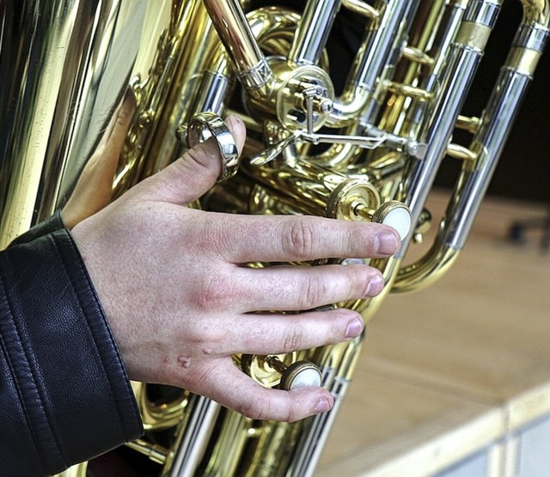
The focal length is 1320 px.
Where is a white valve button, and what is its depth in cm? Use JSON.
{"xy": [300, 376], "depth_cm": 57.6}
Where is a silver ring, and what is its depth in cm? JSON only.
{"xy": [221, 136], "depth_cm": 55.5}
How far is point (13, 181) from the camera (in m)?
0.598
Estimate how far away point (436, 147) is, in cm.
65.3
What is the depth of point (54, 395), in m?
0.547
